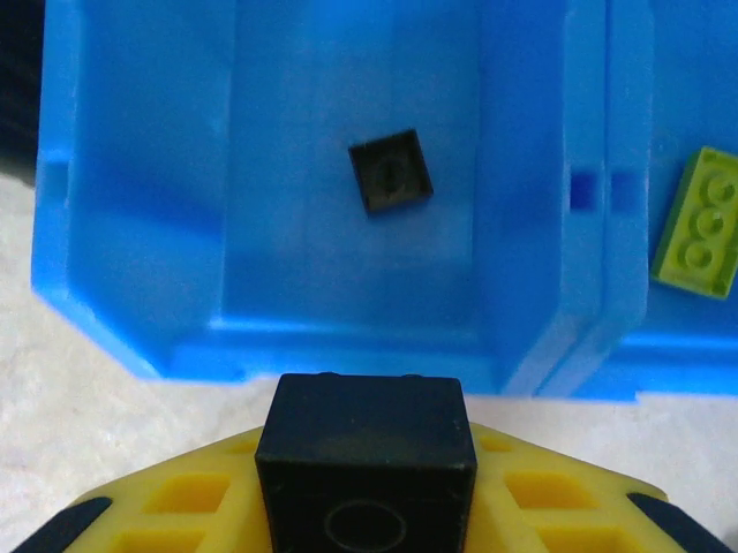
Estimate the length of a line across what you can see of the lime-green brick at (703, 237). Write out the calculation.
Physical size ≈ 6.6 cm
Edge pixels: (687, 291), (730, 153)
Apparent size = √((730 - 687)² + (291 - 153)²) = 145 px
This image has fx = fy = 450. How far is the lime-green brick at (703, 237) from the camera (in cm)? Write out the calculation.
Depth = focal length · physical size / apparent size = 450 · 6.6 / 145 = 20.5 cm
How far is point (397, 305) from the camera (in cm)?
22.3
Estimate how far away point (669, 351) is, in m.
0.19
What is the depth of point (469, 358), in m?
0.17
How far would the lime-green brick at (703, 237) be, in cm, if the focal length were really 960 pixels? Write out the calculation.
Depth = focal length · physical size / apparent size = 960 · 6.6 / 145 = 43.7 cm
